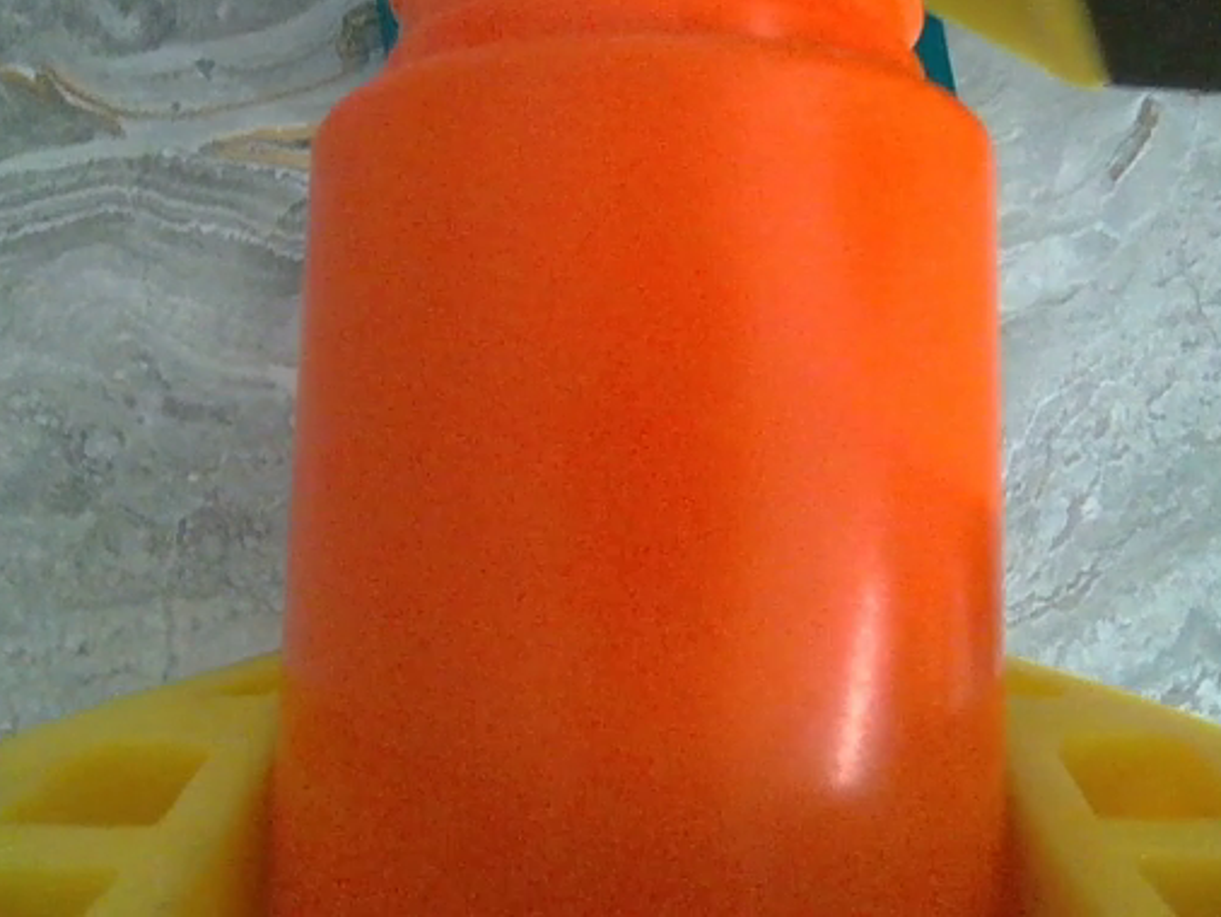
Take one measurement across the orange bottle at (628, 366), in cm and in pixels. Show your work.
True size ≈ 4.9 cm
Edge pixels: (302, 366), (997, 366)
Apparent size = 997 - 302 = 695 px
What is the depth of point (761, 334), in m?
0.06
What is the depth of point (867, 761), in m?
0.06
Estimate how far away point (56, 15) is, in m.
0.12
